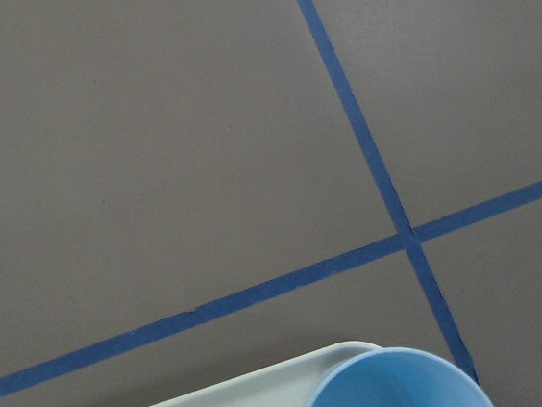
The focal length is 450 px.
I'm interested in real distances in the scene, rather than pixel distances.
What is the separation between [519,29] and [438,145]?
109mm

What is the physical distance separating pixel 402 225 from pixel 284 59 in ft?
0.435

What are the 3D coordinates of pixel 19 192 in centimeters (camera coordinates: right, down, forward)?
(-15.1, -0.6, 27.1)

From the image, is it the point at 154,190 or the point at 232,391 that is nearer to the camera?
the point at 232,391

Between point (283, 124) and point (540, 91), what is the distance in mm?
172

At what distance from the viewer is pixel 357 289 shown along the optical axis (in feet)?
0.842

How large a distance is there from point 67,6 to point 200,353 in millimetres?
245

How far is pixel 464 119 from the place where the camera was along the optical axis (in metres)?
0.285

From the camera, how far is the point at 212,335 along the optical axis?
0.820 ft

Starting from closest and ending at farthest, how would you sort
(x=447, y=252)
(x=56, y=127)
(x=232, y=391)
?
(x=232, y=391)
(x=447, y=252)
(x=56, y=127)

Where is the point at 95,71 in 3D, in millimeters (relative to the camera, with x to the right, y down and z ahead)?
(-114, -86, 293)

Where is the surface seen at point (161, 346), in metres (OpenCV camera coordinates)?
(-0.060, 0.079, 0.248)

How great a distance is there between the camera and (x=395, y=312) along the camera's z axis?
0.253 metres

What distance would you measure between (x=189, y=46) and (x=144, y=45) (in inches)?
1.18

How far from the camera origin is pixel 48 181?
0.897 ft

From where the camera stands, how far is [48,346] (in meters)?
0.248

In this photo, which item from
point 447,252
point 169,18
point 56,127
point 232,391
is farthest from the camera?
point 169,18

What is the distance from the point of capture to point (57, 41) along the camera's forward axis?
0.298 meters

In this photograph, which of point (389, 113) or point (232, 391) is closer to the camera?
point (232, 391)

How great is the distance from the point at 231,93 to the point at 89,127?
9.1cm

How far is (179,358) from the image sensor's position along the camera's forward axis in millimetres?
247

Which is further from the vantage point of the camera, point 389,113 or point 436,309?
point 389,113

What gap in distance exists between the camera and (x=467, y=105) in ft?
0.943
